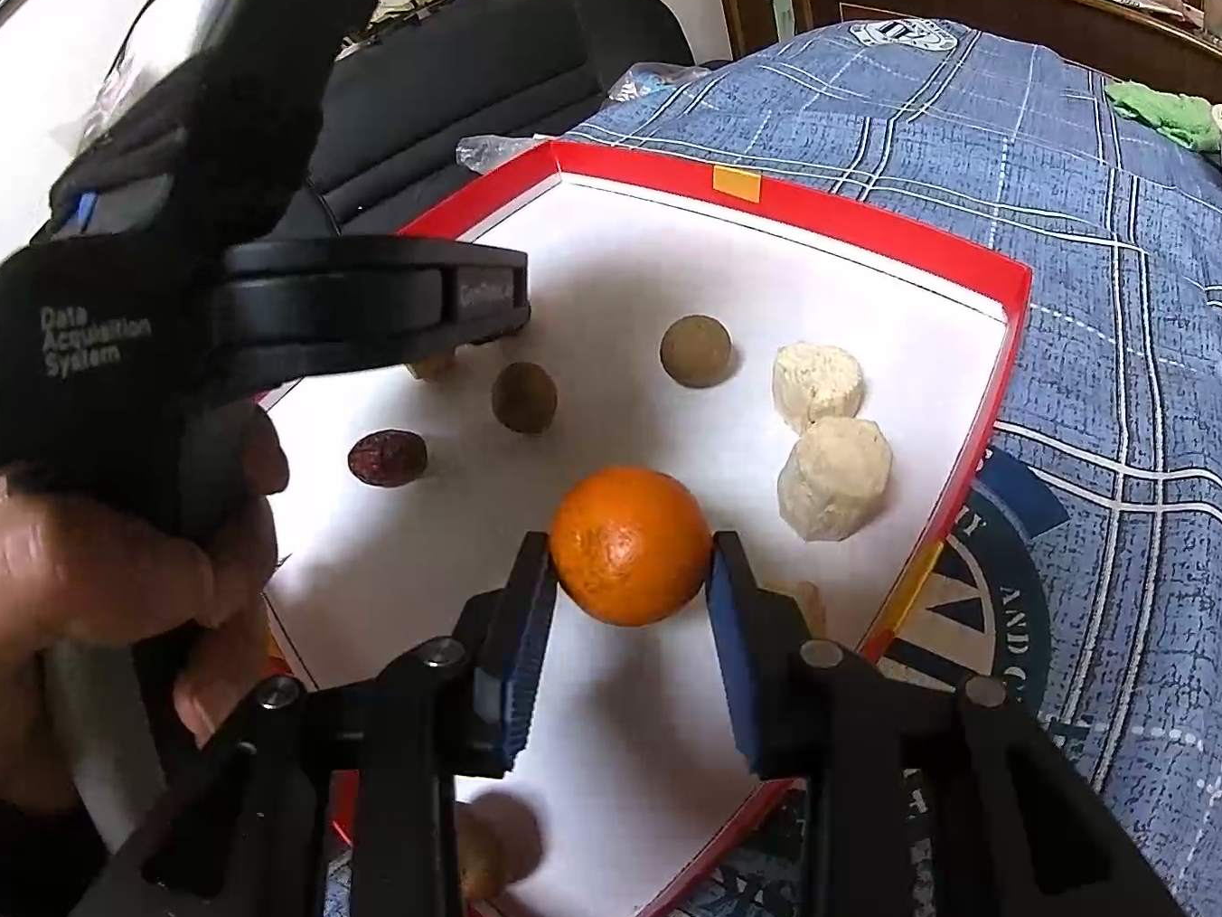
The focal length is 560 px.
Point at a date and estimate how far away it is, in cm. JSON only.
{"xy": [386, 458], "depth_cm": 16.4}
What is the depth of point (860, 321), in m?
0.18
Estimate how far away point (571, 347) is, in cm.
19.9
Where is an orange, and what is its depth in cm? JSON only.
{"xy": [630, 545], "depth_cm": 9.9}
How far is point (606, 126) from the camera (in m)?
0.34
